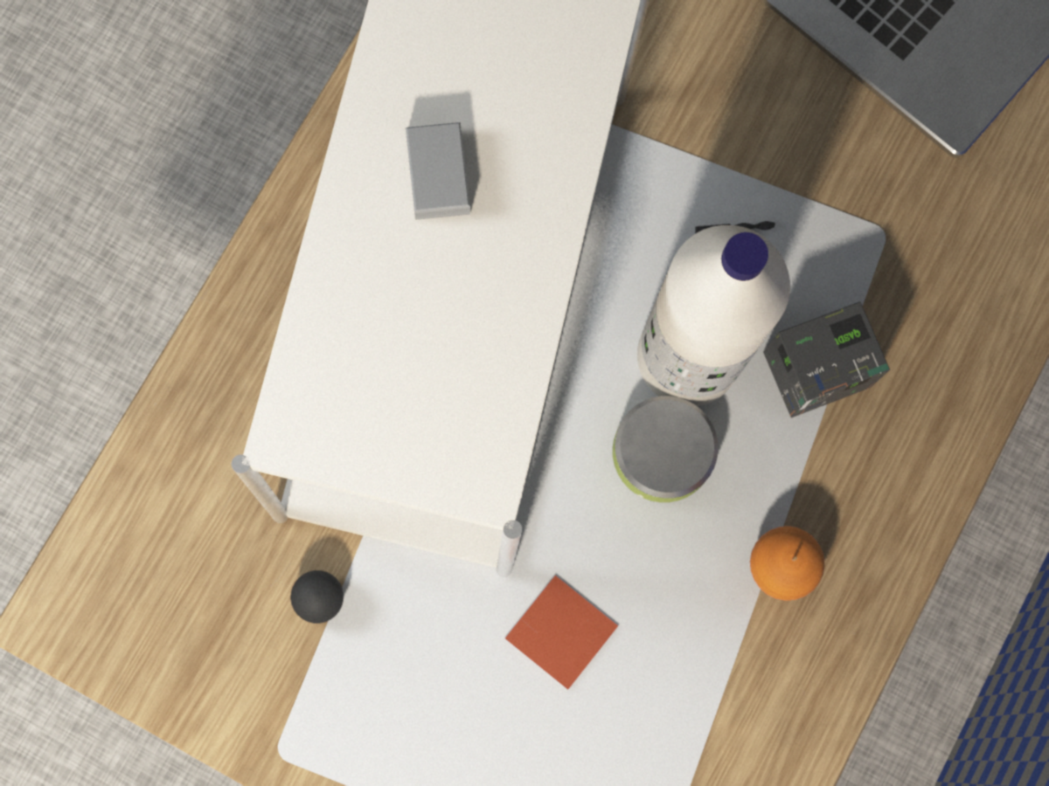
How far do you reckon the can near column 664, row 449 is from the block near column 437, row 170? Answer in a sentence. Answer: From the can near column 664, row 449 to the block near column 437, row 170 it is 34cm.
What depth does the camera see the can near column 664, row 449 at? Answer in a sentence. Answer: Seen from the camera, the can near column 664, row 449 lies at a depth of 144cm.
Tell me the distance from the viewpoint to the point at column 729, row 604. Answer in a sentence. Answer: From where the picture was taken, the point at column 729, row 604 is about 145cm away.
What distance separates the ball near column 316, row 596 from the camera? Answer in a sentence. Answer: By my estimate, the ball near column 316, row 596 is 140cm from the camera.
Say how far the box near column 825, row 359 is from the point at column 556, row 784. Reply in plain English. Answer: Straight-line distance, the box near column 825, row 359 to the point at column 556, row 784: 40cm.
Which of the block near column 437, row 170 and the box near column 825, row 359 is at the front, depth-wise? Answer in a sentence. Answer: In the comparison between the block near column 437, row 170 and the box near column 825, row 359, the closer to the camera is the block.
